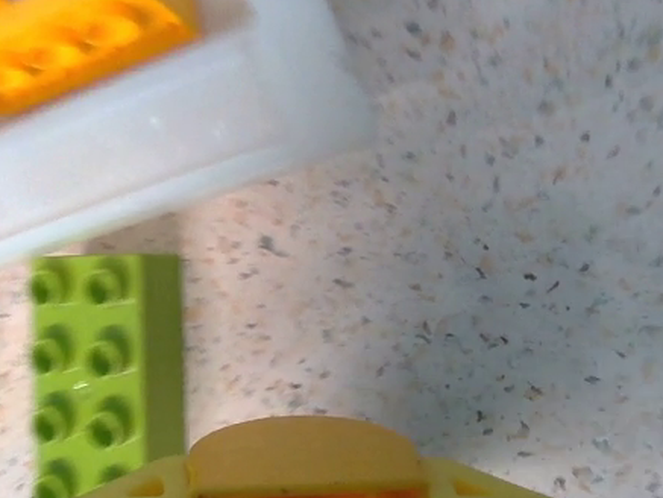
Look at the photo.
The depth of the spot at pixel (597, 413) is 4.8 in.
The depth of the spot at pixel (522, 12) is 5.1 in.
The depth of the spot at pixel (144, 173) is 4.4 in.
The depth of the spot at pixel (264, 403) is 5.6 in.
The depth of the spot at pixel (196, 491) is 2.8 in.
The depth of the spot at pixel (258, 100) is 4.0 in.
